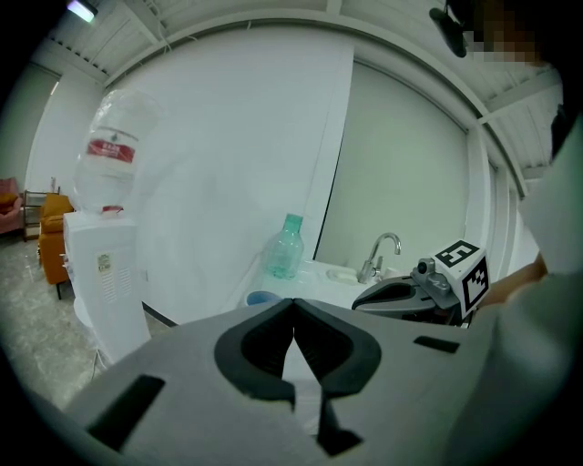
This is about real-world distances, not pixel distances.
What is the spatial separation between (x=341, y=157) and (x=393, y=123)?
559 mm

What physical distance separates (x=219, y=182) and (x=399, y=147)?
116.0 centimetres

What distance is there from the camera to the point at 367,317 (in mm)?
67

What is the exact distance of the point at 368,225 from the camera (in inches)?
30.32

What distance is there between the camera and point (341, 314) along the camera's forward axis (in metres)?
0.077

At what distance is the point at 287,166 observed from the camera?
0.608 m

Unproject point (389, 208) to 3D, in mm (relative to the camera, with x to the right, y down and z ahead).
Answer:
(616, -147, 762)

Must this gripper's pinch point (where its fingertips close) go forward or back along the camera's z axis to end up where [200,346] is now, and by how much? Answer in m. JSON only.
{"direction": "back", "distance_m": 0.069}

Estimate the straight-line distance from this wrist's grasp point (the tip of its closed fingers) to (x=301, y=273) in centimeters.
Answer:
48.2

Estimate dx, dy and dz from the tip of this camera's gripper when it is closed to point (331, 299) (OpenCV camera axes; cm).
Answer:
(12.3, 17.6, 31.6)

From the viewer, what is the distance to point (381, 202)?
0.759 m

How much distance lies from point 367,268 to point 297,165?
0.586m

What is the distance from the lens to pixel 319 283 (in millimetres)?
524

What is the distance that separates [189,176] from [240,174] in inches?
12.43

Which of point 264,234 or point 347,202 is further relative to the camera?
point 347,202

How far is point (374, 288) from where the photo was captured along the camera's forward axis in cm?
19.2

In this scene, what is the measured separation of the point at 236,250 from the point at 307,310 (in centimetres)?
63.5

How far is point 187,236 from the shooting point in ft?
2.140

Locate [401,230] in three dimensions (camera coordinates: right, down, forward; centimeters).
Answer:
(72.3, -0.8, 77.4)

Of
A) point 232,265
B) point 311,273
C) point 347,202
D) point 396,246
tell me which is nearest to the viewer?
point 396,246

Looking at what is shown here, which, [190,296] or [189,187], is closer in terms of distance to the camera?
[189,187]

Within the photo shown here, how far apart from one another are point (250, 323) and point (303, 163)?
0.661 meters

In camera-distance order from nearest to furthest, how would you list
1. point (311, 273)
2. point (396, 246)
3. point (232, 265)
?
point (396, 246) → point (311, 273) → point (232, 265)

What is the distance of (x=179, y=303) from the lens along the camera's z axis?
70.0cm

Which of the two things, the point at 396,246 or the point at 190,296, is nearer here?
the point at 396,246

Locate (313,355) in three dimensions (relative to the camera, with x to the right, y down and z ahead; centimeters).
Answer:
(1.5, 8.4, 7.5)

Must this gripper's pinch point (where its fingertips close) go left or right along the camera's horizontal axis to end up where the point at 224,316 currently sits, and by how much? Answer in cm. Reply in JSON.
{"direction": "left", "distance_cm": 4.9}
